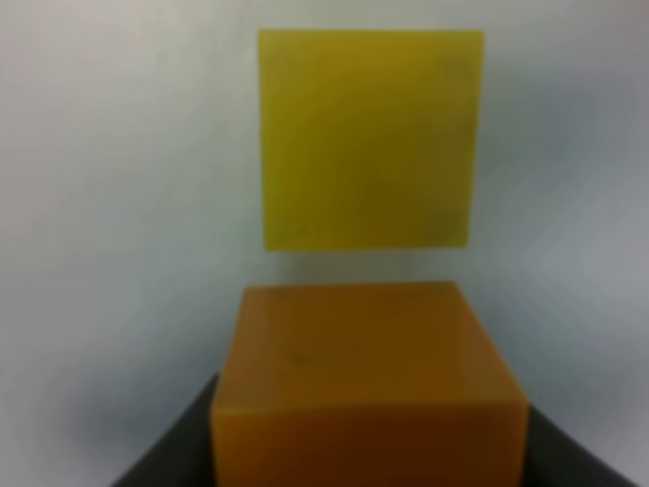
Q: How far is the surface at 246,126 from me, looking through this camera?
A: Around 150 mm.
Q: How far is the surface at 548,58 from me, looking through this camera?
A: Around 158 mm.
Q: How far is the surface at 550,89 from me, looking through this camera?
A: Around 160 mm.
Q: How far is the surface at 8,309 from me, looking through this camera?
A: Around 159 mm.
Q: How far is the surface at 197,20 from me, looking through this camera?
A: Around 143 mm.
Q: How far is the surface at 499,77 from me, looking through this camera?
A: Around 158 mm.
